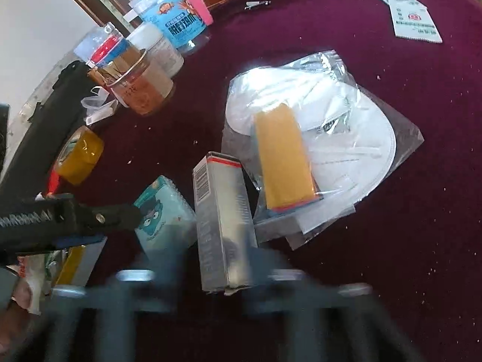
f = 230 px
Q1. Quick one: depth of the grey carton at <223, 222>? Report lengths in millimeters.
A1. ~134 mm

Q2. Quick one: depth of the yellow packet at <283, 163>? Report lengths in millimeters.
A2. ~145 mm

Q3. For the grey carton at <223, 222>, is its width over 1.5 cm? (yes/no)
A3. Yes

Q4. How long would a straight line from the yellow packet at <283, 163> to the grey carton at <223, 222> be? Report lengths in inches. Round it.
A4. ~2 in

